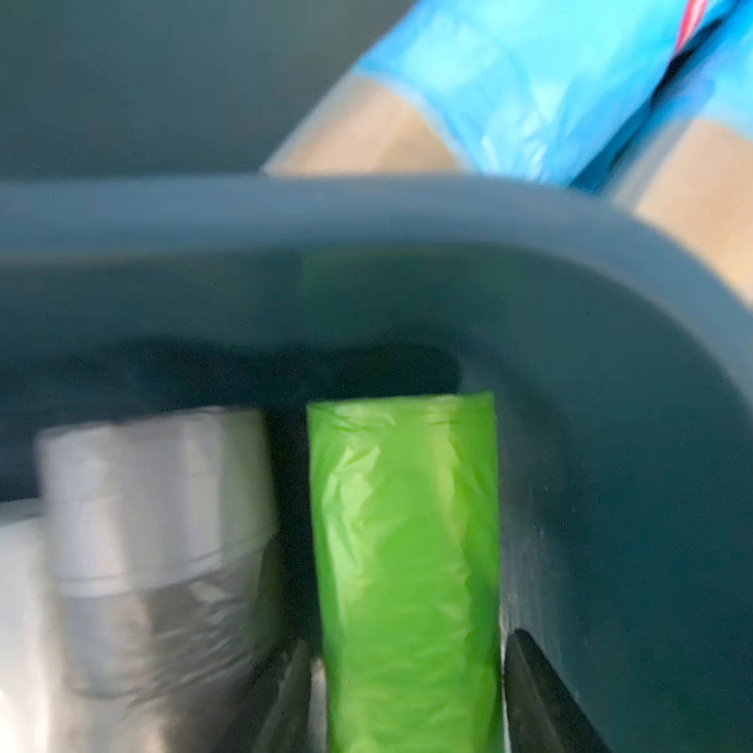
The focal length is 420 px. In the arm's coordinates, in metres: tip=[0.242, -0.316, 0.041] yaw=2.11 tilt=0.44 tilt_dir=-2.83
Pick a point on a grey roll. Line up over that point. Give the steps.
Grey roll: pixel (138, 678)
Spot straight below the gripper: (402, 634)
Offset right in the picture ≈ -0.048 m
Offset up in the picture ≈ 0.006 m (as if seen from straight overhead; perspective puts the point's pixel below the landing spot)
Picture right, in the arm's axes = (cos(yaw), sin(yaw)) = (cos(2.11), sin(2.11)) = (-0.513, 0.858)
Picture up, in the arm's axes = (-sin(yaw), cos(yaw)) = (-0.858, -0.513)
Move = offset right × picture right + offset up × picture up = -0.048 × (-0.513, 0.858) + 0.006 × (-0.858, -0.513) = (0.019, -0.044) m
New position = tip + move = (0.242, -0.316) + (0.019, -0.044) = (0.261, -0.360) m
Distance to move = √(0.019² + (-0.044)²) = 0.048 m
Lined up to begin with (within 0.02 m)? 0.048 ≥ 0.02, so no
